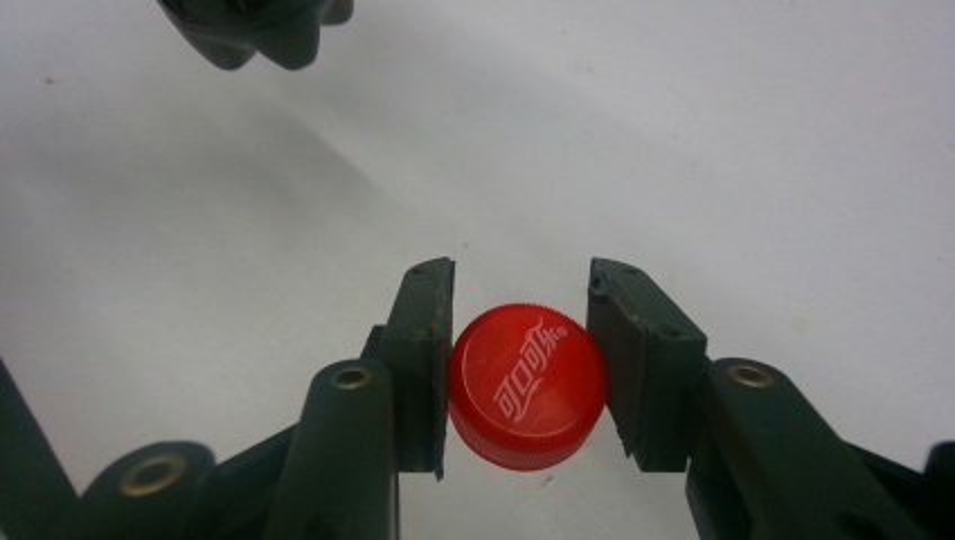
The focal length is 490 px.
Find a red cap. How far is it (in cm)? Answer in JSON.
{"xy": [525, 372], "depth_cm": 8.4}
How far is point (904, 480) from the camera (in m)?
0.06
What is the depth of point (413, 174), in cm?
22.3
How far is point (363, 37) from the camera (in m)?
0.27
